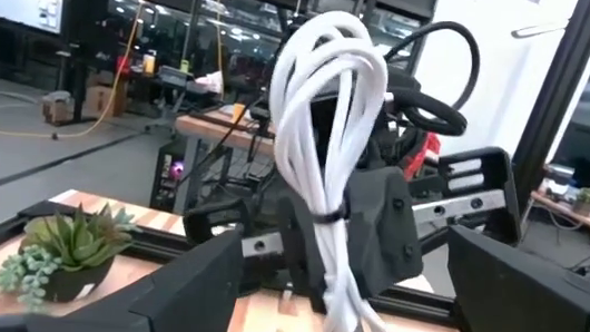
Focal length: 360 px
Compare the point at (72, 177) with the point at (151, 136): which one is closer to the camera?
point at (72, 177)
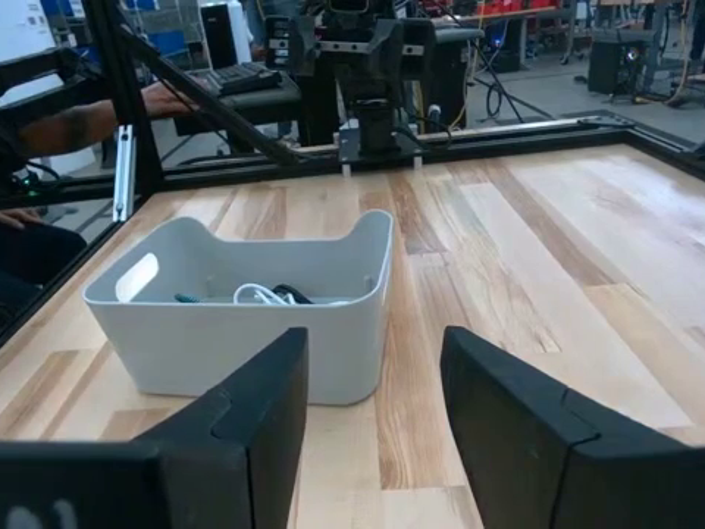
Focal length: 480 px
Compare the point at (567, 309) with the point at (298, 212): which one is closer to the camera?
point at (567, 309)
